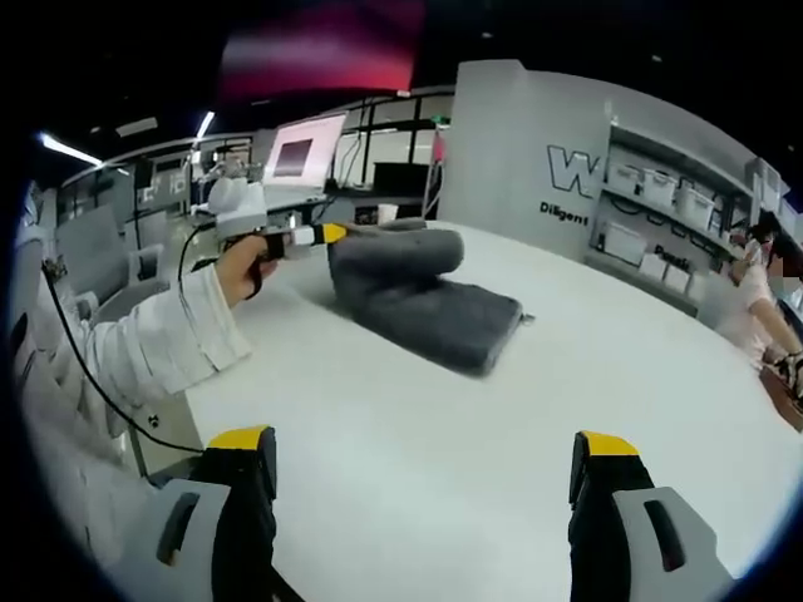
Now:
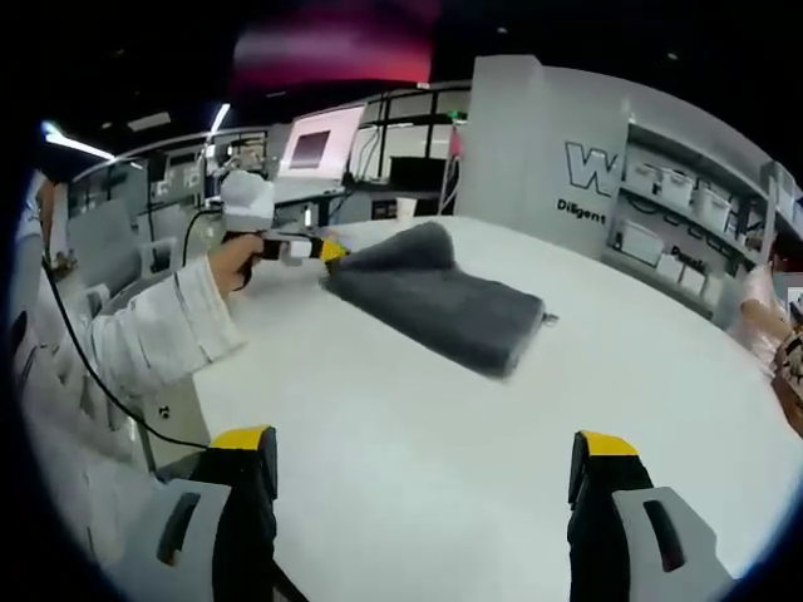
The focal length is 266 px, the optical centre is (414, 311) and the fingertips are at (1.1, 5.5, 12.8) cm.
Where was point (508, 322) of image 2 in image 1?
[486, 324]
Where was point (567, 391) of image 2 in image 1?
[547, 389]
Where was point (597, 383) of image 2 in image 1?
[578, 380]
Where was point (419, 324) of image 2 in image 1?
[402, 328]
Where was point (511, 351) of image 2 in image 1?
[489, 352]
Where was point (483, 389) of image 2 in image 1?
[465, 391]
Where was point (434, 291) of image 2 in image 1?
[416, 296]
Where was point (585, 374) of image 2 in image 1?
[565, 372]
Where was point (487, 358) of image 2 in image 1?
[466, 359]
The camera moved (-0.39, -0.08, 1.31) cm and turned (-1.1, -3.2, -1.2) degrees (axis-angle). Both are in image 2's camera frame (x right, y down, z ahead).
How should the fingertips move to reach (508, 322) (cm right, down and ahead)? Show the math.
Same point in image 1: (486, 324)
Lens distortion: small
Corrected for the turn = (486, 324) rotated by (1.1, 3.2, 1.2) degrees = (502, 321)
Parallax in x = 502 - 508 = -6 px, too small to triangulate
Estimated depth ~ 31.4 cm
Right of the camera ~ 11.7 cm
Down from the camera ~ 1.5 cm
From the fingertips = (right, down, depth) - fingertips = (11.7, 1.5, 31.4) - (1.1, 5.5, 12.8) = (10.6, -4.0, 18.6) cm
Would the fingertips close on that exact spot? no
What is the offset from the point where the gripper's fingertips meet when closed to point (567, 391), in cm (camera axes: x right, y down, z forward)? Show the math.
Same point in image 1: (547, 389)
Lens distortion: too large to triangulate
Estimated depth ~ 25.0 cm
Right of the camera ~ 17.0 cm
Down from the camera ~ 9.0 cm
From the fingertips = (right, down, depth) - fingertips = (17.0, 9.0, 25.0) - (1.1, 5.5, 12.8) = (15.9, 3.5, 12.2) cm
Would the fingertips close on that exact spot? no
